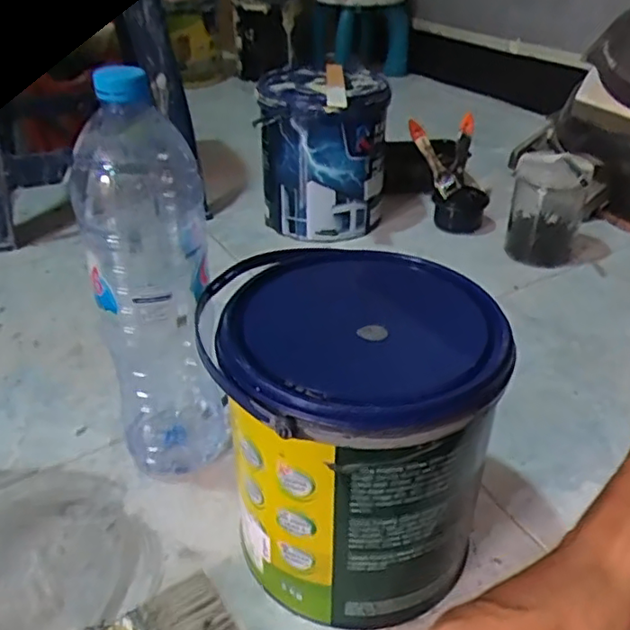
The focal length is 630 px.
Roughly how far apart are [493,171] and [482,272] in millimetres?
371

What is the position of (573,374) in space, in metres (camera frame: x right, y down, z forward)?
(0.265, 0.061, 0.651)

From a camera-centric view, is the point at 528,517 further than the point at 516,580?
Yes

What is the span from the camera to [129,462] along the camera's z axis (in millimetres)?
556

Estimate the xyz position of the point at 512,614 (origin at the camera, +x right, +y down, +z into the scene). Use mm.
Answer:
(86, 130, 277)

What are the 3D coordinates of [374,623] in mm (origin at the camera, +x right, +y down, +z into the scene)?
(40, 208, 428)

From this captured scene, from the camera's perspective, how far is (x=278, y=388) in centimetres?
33.8

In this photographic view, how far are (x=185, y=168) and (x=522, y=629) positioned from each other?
0.368 m

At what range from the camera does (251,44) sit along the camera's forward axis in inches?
61.68

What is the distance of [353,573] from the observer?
1.303 feet

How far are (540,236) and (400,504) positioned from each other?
0.568m

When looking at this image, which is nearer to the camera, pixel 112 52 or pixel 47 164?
pixel 47 164

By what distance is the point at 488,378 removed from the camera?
349 mm

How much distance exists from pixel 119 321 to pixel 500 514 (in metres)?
0.333

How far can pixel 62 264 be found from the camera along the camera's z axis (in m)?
0.819

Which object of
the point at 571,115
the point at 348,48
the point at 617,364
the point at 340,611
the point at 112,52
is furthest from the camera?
the point at 348,48

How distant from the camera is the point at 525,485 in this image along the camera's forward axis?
1.750 ft

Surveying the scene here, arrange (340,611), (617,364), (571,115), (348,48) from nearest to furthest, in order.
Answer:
1. (340,611)
2. (617,364)
3. (571,115)
4. (348,48)

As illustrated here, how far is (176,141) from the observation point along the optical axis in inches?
17.41

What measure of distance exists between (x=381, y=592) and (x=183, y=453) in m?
0.209

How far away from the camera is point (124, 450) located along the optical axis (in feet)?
1.850

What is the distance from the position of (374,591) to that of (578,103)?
0.747 m

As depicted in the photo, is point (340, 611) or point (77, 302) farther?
point (77, 302)
